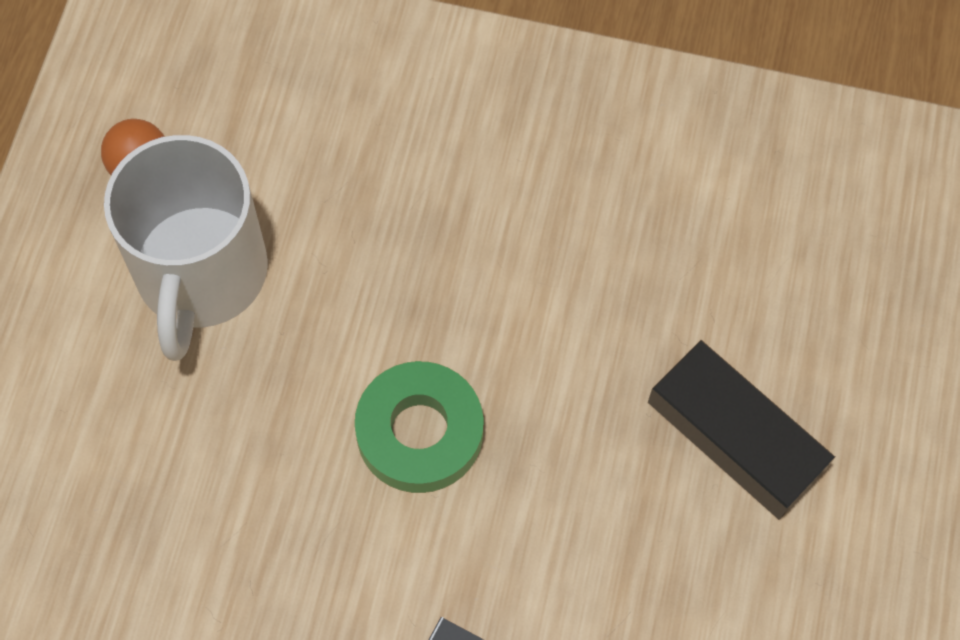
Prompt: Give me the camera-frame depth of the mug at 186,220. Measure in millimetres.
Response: 973 millimeters

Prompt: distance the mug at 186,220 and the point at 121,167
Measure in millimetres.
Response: 88 millimeters

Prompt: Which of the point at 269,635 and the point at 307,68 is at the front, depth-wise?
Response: The point at 269,635

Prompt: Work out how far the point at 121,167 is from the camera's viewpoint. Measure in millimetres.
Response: 891 millimeters

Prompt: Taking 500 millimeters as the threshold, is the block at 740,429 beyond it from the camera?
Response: Yes

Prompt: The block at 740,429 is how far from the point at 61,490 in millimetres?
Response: 379 millimeters

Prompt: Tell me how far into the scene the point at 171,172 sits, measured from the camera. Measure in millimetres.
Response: 930 millimeters

